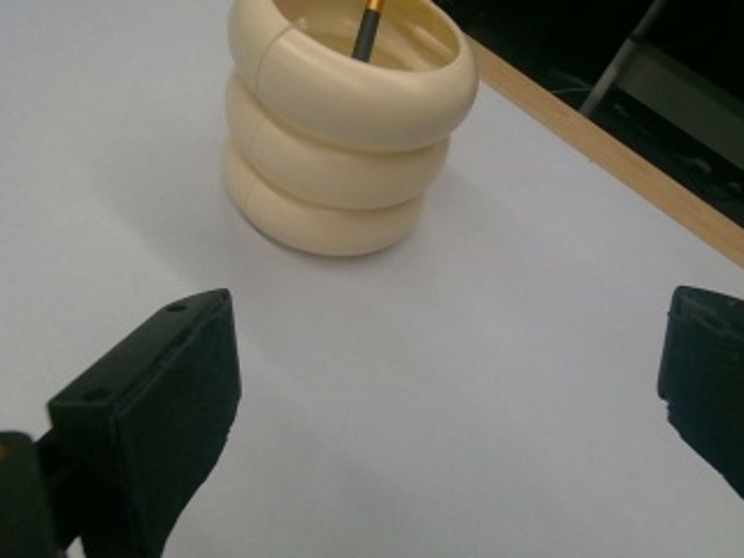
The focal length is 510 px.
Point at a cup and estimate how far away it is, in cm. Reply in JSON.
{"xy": [345, 124], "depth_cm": 18.2}
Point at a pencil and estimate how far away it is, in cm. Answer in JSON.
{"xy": [368, 29], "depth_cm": 21.4}
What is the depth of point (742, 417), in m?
0.075
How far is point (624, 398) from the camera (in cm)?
25.6
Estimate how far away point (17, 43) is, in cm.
26.9
